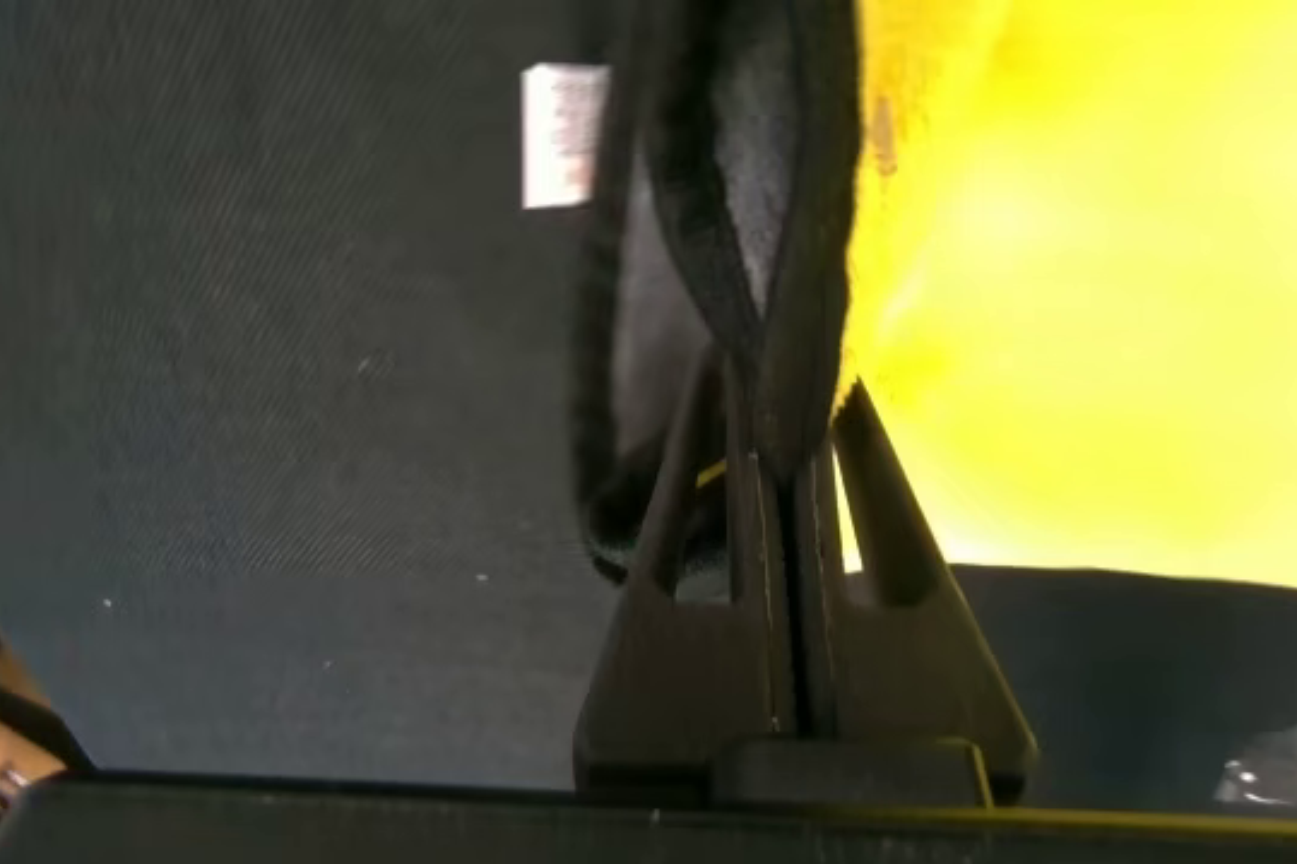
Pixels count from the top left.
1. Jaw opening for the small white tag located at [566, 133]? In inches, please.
Around 0.6 in, I'd say.
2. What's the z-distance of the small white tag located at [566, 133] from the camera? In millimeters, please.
Looks like 162 mm.
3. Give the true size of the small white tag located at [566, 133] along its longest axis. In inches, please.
Estimated 1.1 in.
